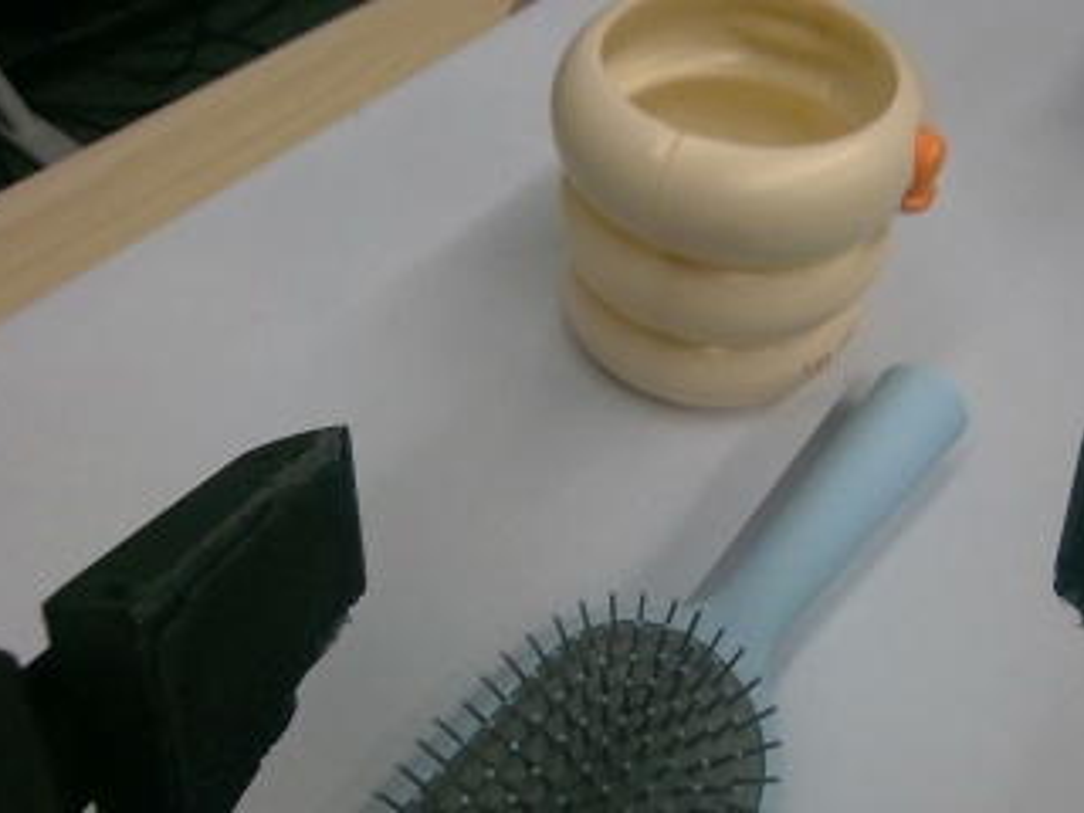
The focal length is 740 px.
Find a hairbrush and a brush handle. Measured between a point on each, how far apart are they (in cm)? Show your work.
Hairbrush: pixel (621, 719), depth ≈ 16.7 cm
Brush handle: pixel (899, 431), depth ≈ 21.7 cm
Offset across the image ≈ 10.3 cm
Depth offset = 21.7 − 16.7 = 5.0 cm
Straight-line distance = √(offset across the image² + depth offset²) = √(10.3² + 5.0²) = 11.4 cm
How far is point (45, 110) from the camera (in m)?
1.35
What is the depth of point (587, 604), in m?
0.21
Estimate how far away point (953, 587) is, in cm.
21.9
